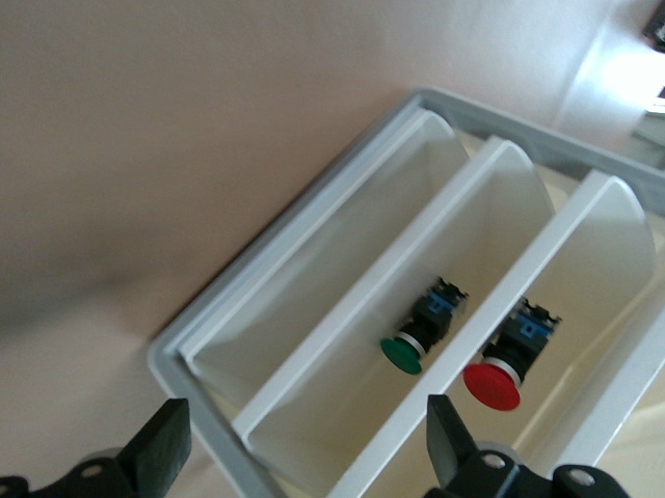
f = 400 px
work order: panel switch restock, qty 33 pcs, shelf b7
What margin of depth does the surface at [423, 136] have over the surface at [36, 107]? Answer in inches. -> 5.7 inches
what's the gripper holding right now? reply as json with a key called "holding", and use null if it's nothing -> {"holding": null}
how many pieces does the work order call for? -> it calls for 33 pcs.
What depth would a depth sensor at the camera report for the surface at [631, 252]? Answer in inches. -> 10.7 inches
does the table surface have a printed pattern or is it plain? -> it's plain, with no printed pattern on it.
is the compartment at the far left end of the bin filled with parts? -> no, it's empty.
